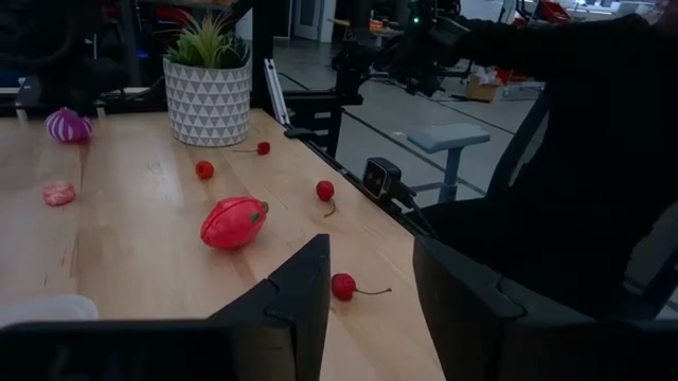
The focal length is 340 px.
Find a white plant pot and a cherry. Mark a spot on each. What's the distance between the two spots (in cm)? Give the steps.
White plant pot: pixel (208, 91), depth ≈ 52.0 cm
Cherry: pixel (344, 287), depth ≈ 31.1 cm
Difference across the image ≈ 31.7 cm
Depth difference = 52.0 − 31.1 = 20.9 cm
Total distance = √(difference across the image² + depth difference²) = √(31.7² + 20.9²) = 38.0 cm
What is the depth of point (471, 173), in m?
2.659
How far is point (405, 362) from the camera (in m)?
0.268
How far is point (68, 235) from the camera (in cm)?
34.0
